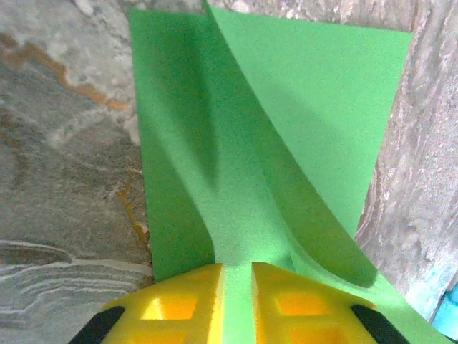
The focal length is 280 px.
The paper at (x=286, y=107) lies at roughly 3 inches from the camera.
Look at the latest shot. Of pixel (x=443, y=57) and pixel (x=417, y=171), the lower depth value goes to pixel (x=443, y=57).
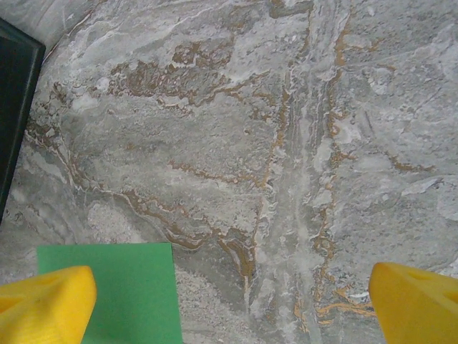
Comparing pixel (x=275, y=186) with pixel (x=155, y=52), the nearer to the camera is pixel (x=275, y=186).
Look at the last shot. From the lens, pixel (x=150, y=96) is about 8 inches away.
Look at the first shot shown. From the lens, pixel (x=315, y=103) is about 3 inches away.
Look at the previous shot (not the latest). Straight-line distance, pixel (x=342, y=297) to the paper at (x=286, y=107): 2 inches.
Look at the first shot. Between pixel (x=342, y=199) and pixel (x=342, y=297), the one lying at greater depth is pixel (x=342, y=199).
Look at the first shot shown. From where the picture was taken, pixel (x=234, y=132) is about 3 inches away.
